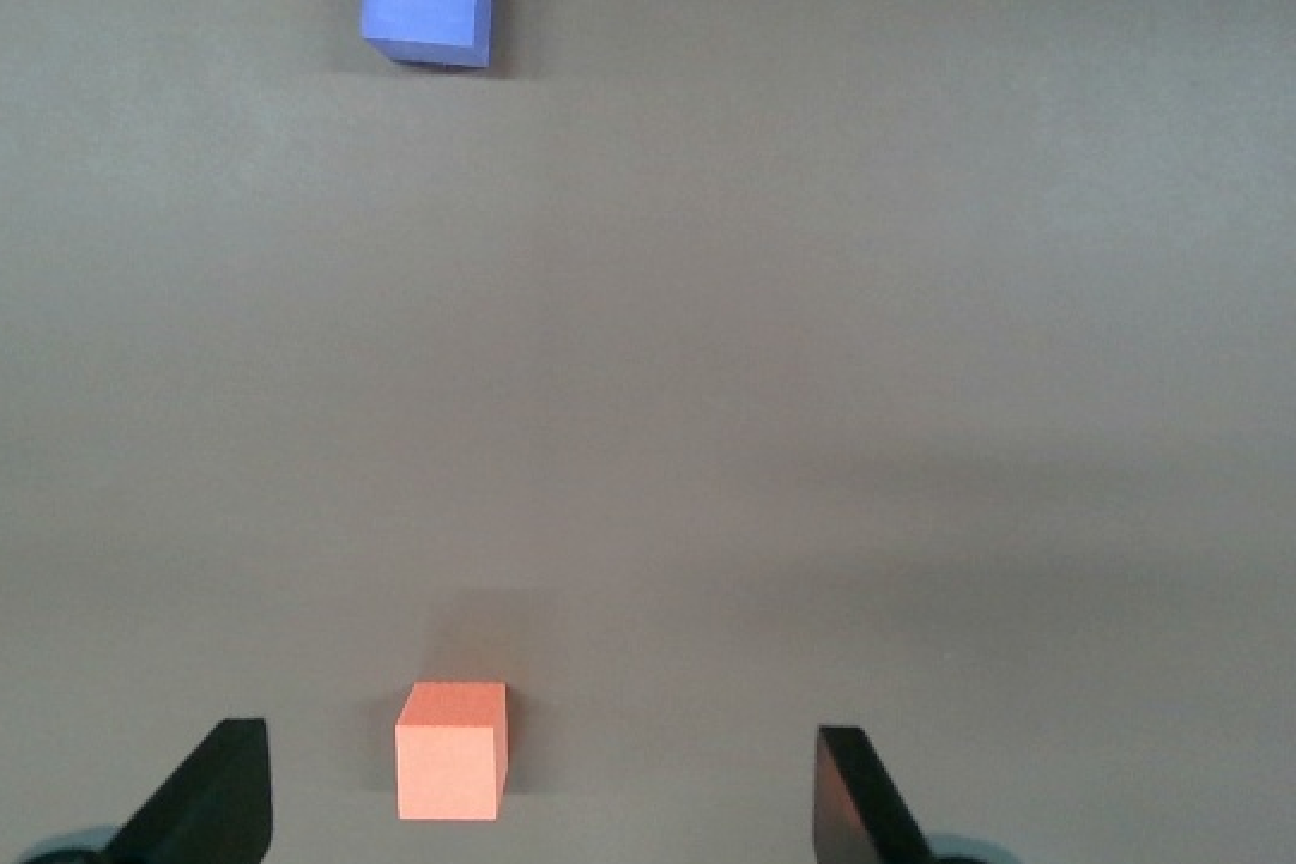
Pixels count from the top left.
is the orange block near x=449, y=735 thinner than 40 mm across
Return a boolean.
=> false
